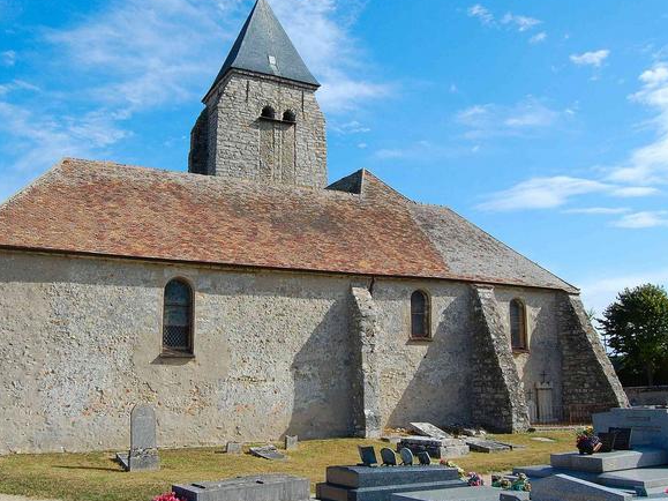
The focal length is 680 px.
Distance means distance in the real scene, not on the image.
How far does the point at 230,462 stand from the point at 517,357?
12.3 meters

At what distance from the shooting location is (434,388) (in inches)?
866

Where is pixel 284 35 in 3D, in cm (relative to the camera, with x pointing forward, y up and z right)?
(3091, 994, -230)

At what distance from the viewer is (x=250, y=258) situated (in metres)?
19.4

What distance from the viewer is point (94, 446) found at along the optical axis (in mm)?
16577

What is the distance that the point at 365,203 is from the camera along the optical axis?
25.2m

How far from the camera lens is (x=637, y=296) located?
1729 inches

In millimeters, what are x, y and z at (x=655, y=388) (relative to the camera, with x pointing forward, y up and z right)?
(37980, -7455, 17395)

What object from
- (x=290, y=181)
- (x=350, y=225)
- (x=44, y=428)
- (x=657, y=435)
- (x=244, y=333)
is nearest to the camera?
(x=657, y=435)

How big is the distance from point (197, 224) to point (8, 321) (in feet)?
20.0

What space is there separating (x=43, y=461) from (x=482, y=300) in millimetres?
14253

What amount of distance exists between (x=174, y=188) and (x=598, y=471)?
49.7ft

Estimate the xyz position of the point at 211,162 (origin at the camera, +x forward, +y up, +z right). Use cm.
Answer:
(2733, 361, -501)

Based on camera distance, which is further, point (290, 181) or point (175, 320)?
point (290, 181)

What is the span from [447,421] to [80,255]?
12.5 m

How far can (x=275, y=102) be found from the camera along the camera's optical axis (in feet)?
93.8

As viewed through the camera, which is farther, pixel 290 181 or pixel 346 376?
pixel 290 181

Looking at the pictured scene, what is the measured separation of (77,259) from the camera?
56.0 ft

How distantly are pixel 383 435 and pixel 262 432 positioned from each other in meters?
3.59

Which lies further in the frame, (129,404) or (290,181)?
(290,181)

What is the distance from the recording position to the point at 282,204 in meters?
22.9

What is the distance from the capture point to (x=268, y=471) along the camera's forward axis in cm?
1468

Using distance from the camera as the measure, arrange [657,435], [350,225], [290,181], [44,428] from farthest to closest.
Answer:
[290,181] > [350,225] > [44,428] > [657,435]
